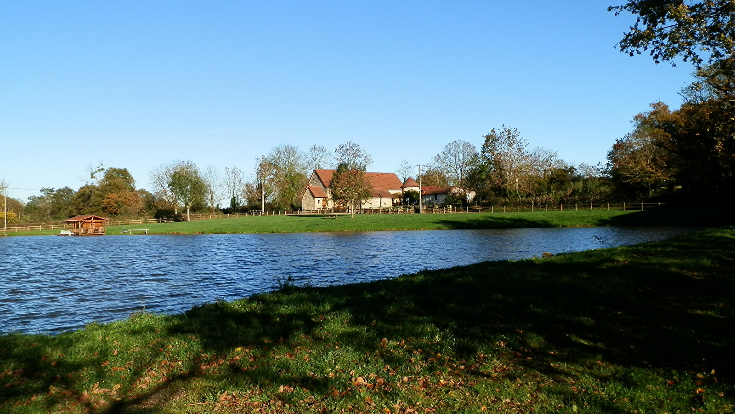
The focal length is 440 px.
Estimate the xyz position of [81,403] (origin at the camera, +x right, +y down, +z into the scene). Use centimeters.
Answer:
(-336, 231, 518)

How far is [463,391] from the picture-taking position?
16.9 ft

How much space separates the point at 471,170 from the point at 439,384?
238 feet

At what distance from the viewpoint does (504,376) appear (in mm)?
5484

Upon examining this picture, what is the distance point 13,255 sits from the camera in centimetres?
2952

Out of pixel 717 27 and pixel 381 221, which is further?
pixel 381 221

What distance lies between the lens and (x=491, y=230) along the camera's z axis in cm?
4084

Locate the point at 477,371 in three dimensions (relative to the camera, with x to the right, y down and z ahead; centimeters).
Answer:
(143, 212, 568)

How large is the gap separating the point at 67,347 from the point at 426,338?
554 centimetres

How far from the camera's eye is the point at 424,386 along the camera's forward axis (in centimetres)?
533

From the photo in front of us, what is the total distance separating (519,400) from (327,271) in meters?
13.2

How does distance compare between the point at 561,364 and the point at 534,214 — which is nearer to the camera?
the point at 561,364

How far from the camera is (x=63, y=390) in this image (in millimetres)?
5449

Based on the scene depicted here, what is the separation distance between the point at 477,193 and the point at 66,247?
55594mm

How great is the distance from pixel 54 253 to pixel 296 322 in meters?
30.3

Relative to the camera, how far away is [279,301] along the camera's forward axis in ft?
32.0

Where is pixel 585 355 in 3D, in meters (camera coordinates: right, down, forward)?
(3.01, 2.05, 6.05)

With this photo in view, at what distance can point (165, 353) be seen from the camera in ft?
21.5

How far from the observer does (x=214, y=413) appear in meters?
4.86

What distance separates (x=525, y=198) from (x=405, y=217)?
20570 millimetres

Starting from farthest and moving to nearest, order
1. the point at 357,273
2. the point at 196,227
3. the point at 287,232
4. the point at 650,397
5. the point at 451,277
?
1. the point at 196,227
2. the point at 287,232
3. the point at 357,273
4. the point at 451,277
5. the point at 650,397

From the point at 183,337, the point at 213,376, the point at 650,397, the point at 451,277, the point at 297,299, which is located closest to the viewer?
the point at 650,397

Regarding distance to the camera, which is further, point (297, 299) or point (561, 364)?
point (297, 299)
